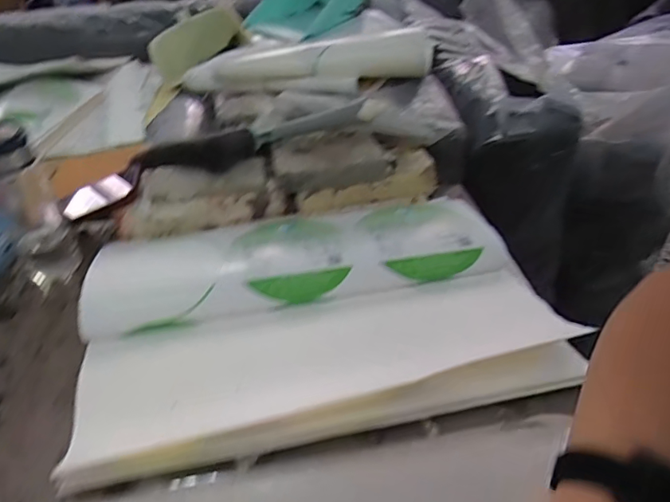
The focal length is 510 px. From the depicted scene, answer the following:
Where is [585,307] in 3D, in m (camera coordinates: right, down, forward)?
(0.511, 0.113, 1.101)

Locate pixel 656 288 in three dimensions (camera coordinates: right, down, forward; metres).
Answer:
(0.190, 0.022, 0.323)

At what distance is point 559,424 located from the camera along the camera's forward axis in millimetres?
484

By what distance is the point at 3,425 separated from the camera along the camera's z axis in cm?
47.8

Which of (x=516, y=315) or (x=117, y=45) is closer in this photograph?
(x=516, y=315)

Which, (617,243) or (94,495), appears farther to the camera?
(617,243)

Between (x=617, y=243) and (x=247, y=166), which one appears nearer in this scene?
(x=247, y=166)

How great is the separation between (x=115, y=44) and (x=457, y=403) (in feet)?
3.901

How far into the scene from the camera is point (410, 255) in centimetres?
62.3

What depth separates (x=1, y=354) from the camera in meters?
0.544

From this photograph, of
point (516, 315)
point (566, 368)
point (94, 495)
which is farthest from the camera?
point (516, 315)

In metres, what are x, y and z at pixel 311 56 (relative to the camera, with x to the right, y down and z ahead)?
(-0.039, -0.318, 0.810)

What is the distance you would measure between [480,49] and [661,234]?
492 millimetres

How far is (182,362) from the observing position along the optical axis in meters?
0.517

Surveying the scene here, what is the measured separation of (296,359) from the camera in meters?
0.533

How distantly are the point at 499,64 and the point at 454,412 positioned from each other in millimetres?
688

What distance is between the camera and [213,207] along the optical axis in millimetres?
674

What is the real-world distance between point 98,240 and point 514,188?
2.217 ft

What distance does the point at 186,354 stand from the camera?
52.4 centimetres

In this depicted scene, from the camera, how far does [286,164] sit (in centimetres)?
68.3

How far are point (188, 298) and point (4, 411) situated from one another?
8.23 inches

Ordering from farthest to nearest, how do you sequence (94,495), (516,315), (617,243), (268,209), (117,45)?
(117,45)
(617,243)
(268,209)
(516,315)
(94,495)

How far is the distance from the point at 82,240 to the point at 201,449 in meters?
0.400
